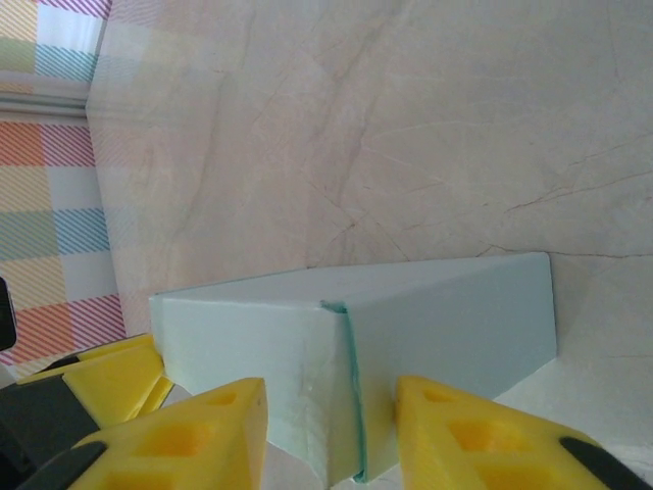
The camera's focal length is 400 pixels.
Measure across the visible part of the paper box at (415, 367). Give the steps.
True size ≈ 14.3 cm
Edges: (187, 388), (554, 355)
Size in the image = √((554 - 187)² + (388 - 355)²) = 368 px
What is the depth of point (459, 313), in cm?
11.0
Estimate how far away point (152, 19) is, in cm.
43.7
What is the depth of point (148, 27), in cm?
44.9
